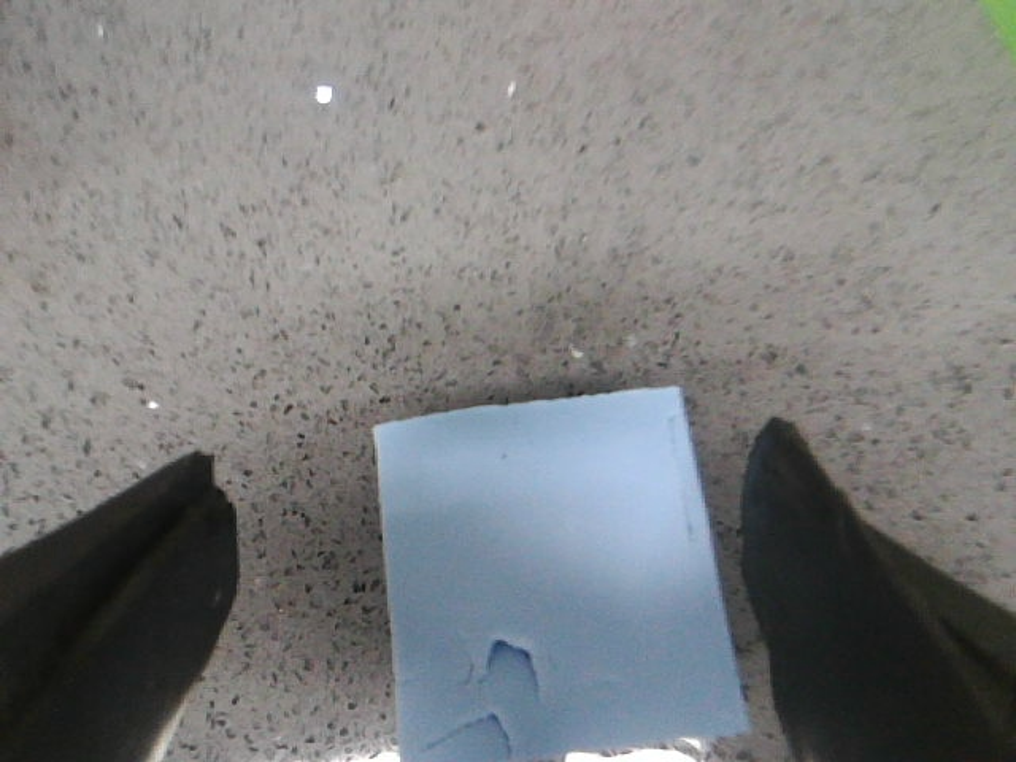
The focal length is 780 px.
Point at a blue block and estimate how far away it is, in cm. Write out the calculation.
Location: (559, 623)
Edges: (390, 595), (713, 560)
Span in pixels = √((713 - 390)² + (595 - 560)²) = 325 px
Real span ≈ 5.8 cm
Depth = focal length · real span / span in pixels = 780 · 5.8 / 325 = 13.9 cm
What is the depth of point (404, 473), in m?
0.146
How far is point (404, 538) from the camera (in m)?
0.142
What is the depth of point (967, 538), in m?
0.199
